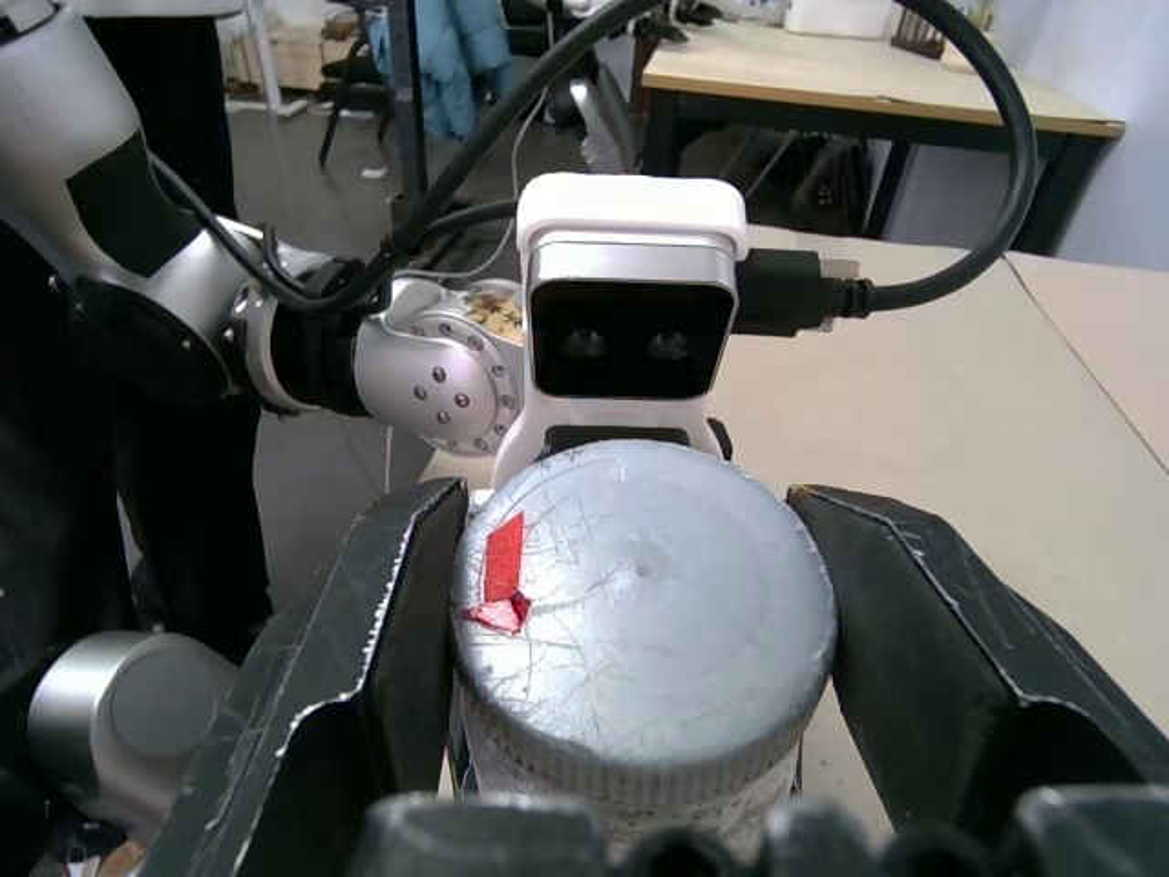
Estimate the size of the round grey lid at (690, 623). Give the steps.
Real span ≈ 4.4 cm
Edges: (455, 623), (833, 623)
Span in pixels = 833 - 455 = 378 px
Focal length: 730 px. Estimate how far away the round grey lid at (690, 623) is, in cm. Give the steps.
Depth = focal length · real span / span in pixels = 730 · 4.4 / 378 = 8.5 cm
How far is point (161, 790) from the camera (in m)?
0.339
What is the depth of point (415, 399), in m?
0.275
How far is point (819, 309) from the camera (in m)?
0.157
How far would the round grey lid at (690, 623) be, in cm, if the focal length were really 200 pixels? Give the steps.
Depth = focal length · real span / span in pixels = 200 · 4.4 / 378 = 2.3 cm
